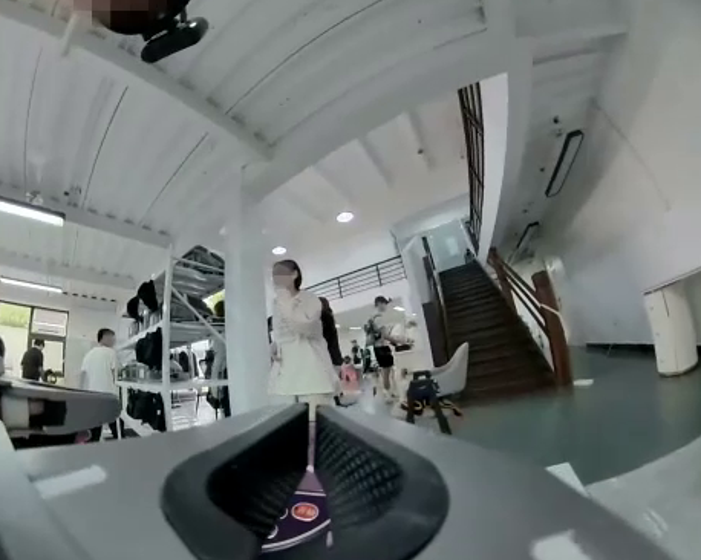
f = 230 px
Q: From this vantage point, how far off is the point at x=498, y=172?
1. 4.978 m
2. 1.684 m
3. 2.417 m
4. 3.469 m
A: 3.
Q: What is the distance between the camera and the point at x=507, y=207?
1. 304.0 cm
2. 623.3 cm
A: 1.
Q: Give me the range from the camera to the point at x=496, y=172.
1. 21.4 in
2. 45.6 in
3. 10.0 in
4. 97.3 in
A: 4.
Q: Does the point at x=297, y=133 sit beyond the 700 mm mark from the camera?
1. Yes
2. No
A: 1.
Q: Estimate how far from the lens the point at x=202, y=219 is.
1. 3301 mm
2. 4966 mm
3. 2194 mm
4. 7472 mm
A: 3.
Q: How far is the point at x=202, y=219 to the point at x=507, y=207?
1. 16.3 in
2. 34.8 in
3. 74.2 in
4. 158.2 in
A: 4.
